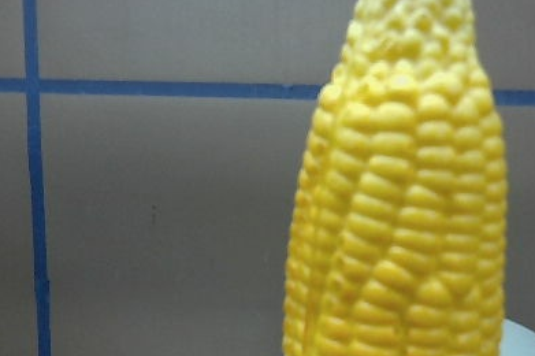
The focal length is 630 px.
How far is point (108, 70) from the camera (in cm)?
42.3
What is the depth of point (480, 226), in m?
0.12
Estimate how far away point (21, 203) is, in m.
0.45
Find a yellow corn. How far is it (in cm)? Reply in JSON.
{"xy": [397, 260], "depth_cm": 11.8}
